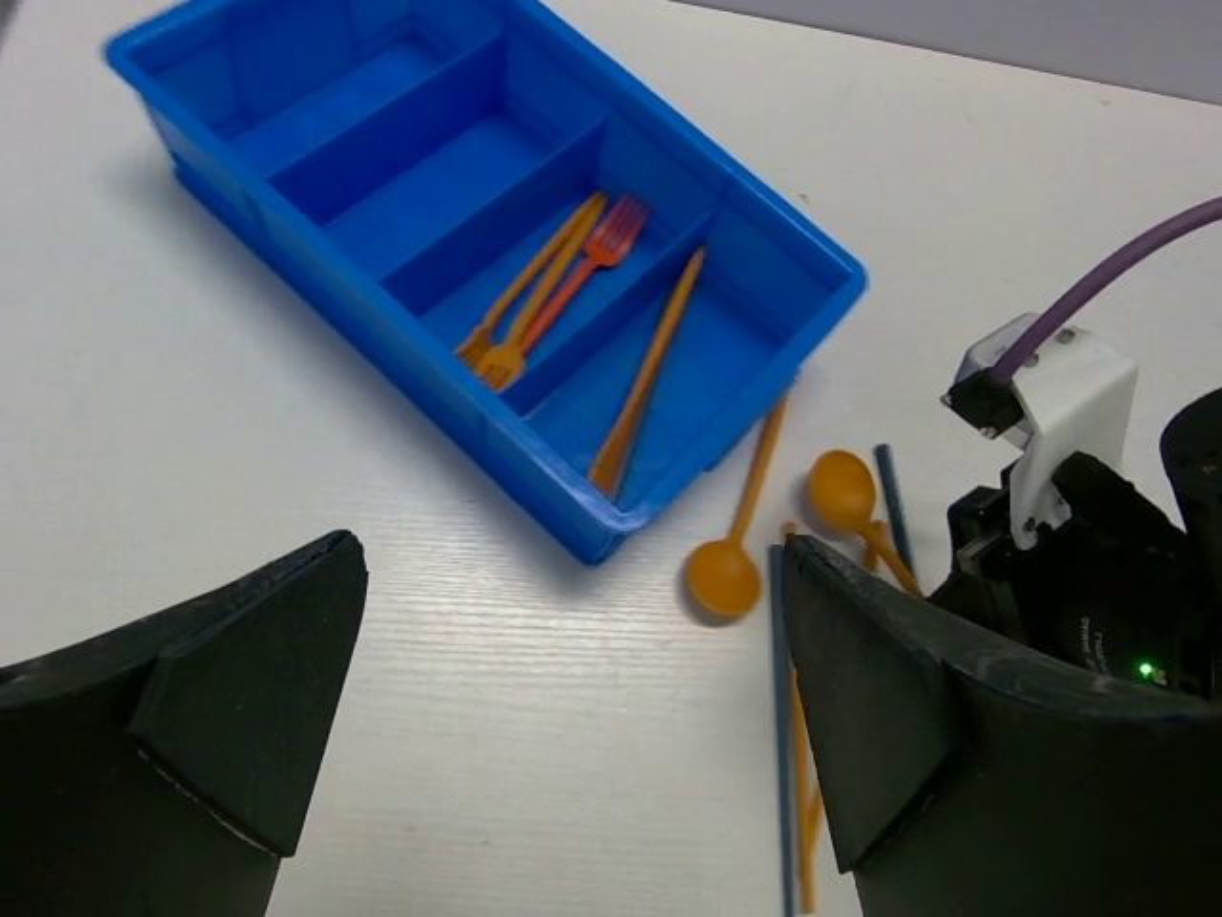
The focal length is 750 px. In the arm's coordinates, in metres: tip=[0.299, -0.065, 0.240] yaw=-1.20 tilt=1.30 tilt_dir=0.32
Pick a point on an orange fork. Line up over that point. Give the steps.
Orange fork: pixel (613, 239)
Where the gripper would land: (495, 691)
Error right in the image ≈ 0.054 m
Error up in the image ≈ 0.262 m
Image right, in the arm's axes = (cos(yaw), sin(yaw)) = (cos(-1.20), sin(-1.20)) = (0.362, -0.932)
Image up, in the arm's axes = (-sin(yaw), cos(yaw)) = (0.932, 0.362)
Move = error right * image right + error up * image up = 0.054 * (0.362, -0.932) + 0.262 * (0.932, 0.362) = (0.264, 0.045) m
Target = tip + move = (0.299, -0.065) + (0.264, 0.045) = (0.563, -0.020) m
Length of the move = sqrt(0.264^2 + 0.045^2) = 0.268 m
Lined up before the move (within 0.02 m)? 0.268 >= 0.02, so no
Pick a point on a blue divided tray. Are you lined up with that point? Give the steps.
Blue divided tray: pixel (396, 148)
Where the gripper would land: (495, 691)
Error right in the image ≈ -0.078 m
Error up in the image ≈ 0.294 m
Image right, in the arm's axes = (cos(yaw), sin(yaw)) = (cos(-1.20), sin(-1.20)) = (0.362, -0.932)
Image up, in the arm's axes = (-sin(yaw), cos(yaw)) = (0.932, 0.362)
Move = error right * image right + error up * image up = -0.078 * (0.362, -0.932) + 0.294 * (0.932, 0.362) = (0.246, 0.179) m
Target = tip + move = (0.299, -0.065) + (0.246, 0.179) = (0.545, 0.114) m
Length of the move = sqrt(0.246^2 + 0.179^2) = 0.304 m
Lined up (within 0.02 m)? 0.304 >= 0.02, so no
